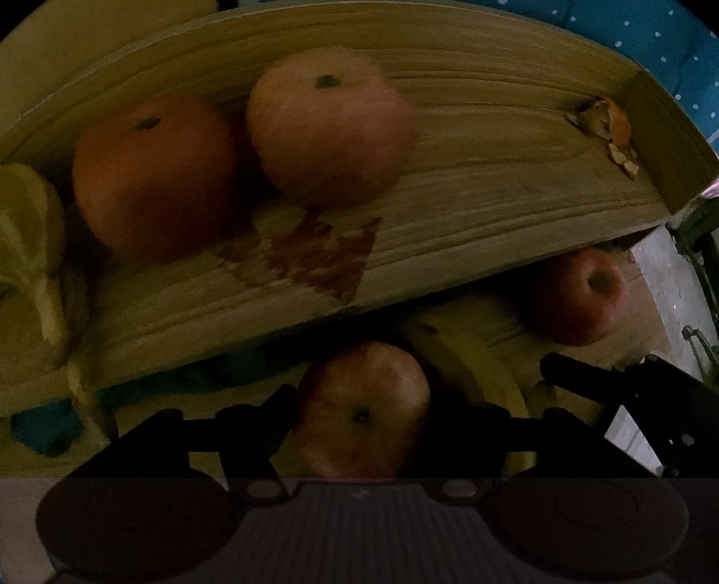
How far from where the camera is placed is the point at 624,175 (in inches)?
6.84

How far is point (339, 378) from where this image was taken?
0.430 feet

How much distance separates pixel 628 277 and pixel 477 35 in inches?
9.33

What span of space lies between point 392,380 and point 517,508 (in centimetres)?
8.2

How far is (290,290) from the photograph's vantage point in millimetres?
125

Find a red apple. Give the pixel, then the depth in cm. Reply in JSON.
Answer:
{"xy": [361, 413], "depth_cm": 12.8}

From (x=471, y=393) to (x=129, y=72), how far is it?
0.210 meters

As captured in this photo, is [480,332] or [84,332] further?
[480,332]

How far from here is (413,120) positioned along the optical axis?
106mm

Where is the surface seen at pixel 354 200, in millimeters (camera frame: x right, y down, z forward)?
(-3, -43, 124)

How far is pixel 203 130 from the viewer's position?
0.086 m

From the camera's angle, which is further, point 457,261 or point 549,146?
point 549,146

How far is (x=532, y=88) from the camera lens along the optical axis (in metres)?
0.160

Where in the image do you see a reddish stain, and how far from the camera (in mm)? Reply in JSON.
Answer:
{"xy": [324, 256], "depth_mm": 130}

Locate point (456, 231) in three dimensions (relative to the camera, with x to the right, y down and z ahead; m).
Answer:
(0.042, -0.035, 0.141)

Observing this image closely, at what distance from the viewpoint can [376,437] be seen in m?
0.122

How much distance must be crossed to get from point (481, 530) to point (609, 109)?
279 mm

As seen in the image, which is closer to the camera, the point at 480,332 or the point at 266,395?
the point at 266,395

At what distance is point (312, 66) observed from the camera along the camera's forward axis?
3.56 inches
